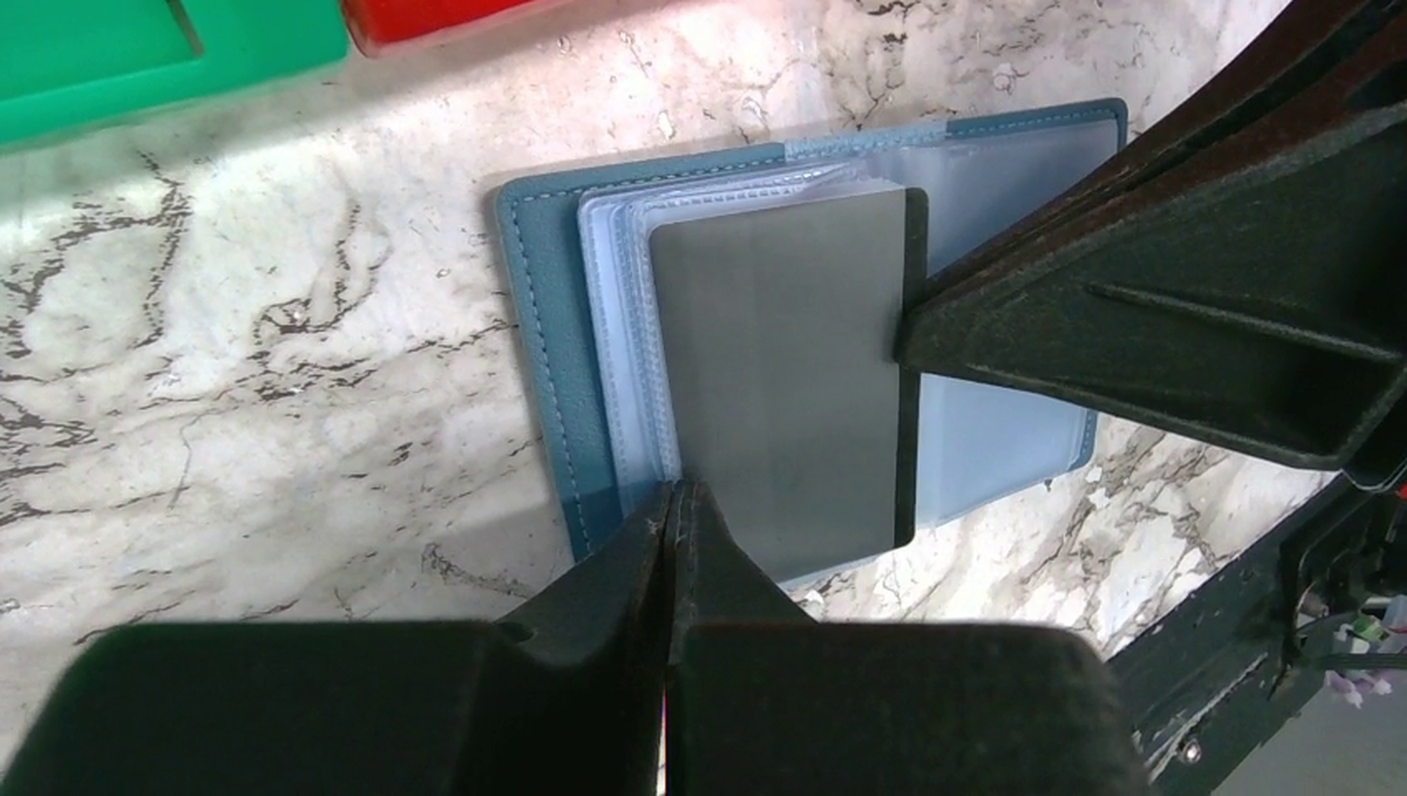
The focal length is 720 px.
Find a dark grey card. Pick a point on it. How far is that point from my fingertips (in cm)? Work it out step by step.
Where the fingertips would meet: pixel (674, 496), depth ≈ 14.9 cm
Dark grey card: pixel (783, 281), depth ≈ 14.4 cm
Ahead = object depth − fingertip depth = 14.4 − 14.9 = -0.5 cm
Right of the fingertips ≈ 2.2 cm
Down from the fingertips ≈ -4.4 cm
Total distance = √(ahead² + right² + down²) = √((-0.5)² + 2.2² + (-4.4)²) = 4.9 cm
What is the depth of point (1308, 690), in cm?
38.1
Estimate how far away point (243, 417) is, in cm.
11.5
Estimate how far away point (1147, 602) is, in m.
0.281
